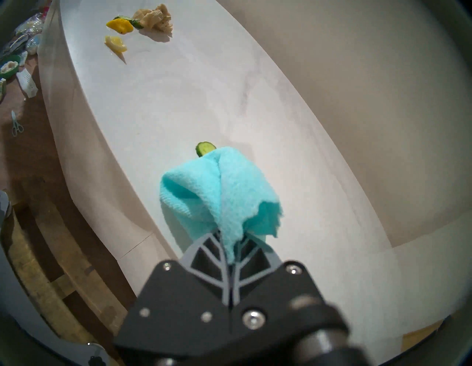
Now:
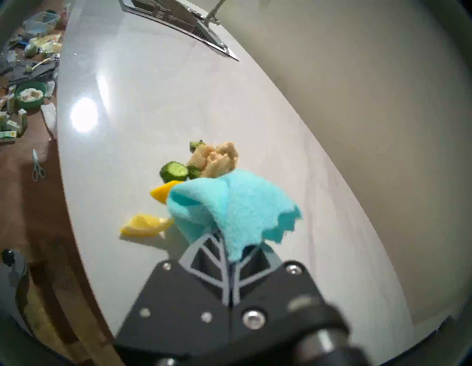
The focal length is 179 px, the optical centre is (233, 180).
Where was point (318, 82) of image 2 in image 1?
[273, 12]
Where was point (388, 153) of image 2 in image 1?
[342, 71]
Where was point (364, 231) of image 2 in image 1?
[315, 130]
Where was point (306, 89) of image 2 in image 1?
[263, 19]
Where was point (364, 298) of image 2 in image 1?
[307, 160]
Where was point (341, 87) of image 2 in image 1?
[295, 14]
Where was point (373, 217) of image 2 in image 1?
[333, 135]
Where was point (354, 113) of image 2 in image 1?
[308, 37]
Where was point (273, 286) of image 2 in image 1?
on the gripper
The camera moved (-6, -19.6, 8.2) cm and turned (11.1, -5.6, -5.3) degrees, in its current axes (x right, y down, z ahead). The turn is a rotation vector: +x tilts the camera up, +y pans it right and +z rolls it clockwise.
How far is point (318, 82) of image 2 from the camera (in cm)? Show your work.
In image 1: (273, 12)
Lens distortion: too large to triangulate
Depth by eye ≈ 84.9 cm
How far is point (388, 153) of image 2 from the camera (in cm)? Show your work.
In image 1: (342, 71)
Lens distortion: too large to triangulate
Depth by eye ≈ 72.2 cm
